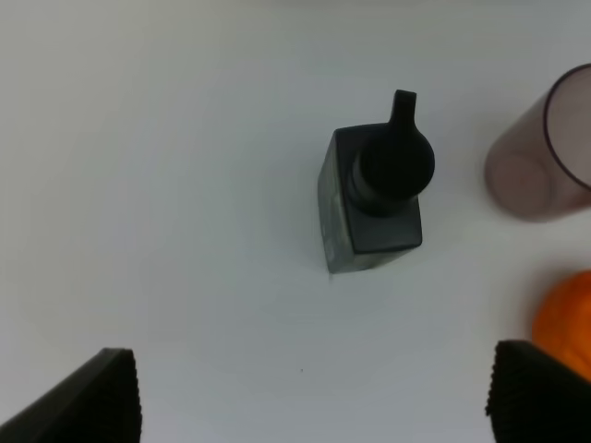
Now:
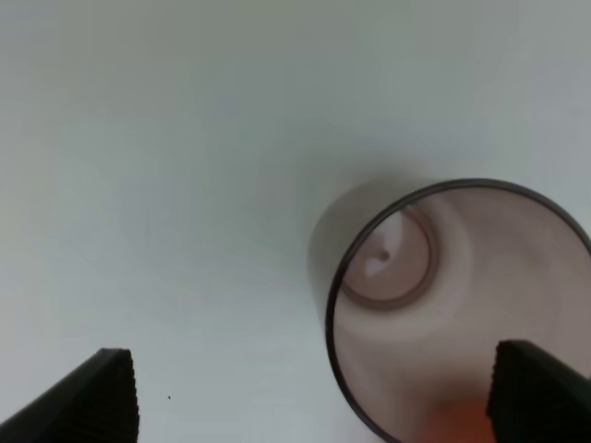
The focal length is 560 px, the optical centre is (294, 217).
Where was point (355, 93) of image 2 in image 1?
[527, 96]
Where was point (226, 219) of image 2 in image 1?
[452, 156]
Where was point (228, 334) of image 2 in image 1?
[451, 223]
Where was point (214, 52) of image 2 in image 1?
[449, 69]
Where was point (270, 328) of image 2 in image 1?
[477, 222]
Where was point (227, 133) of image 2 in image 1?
[454, 110]
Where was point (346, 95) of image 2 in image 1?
[522, 97]
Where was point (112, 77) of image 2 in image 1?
[393, 77]
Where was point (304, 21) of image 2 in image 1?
[498, 58]
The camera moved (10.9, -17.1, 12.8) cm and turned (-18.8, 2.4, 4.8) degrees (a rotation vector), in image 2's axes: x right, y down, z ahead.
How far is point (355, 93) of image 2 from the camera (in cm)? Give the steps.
Same point in image 1: (527, 96)
Lens distortion: small
With the camera's turn undone = (527, 96) rotated by (18.8, -2.4, -4.8) degrees = (511, -137)
Parallax in y = -137 - 93 = -230 px
Pixels from centre = -137 - 217 = -354 px
Depth = (focal length · move down - pixels from centre · move ahead) / parallax = (560 · (-17.1) - (-354) · 12.8) / (-230) = (-9576 - (-4531.2)) / (-230) = -5044.8 / (-230) = 21.9 cm
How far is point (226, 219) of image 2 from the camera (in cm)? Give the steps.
Same point in image 1: (452, 156)
Lens distortion: small
With the camera's turn undone = (452, 156) rotated by (18.8, -2.4, -4.8) degrees = (427, -56)
Parallax in y = -56 - 219 = -275 px
Pixels from centre = -56 - 217 = -273 px
Depth = (focal length · move down - pixels from centre · move ahead) / parallax = (560 · (-17.1) - (-273) · 12.8) / (-275) = (-9576 - (-3494.4)) / (-275) = -6081.6 / (-275) = 22.1 cm
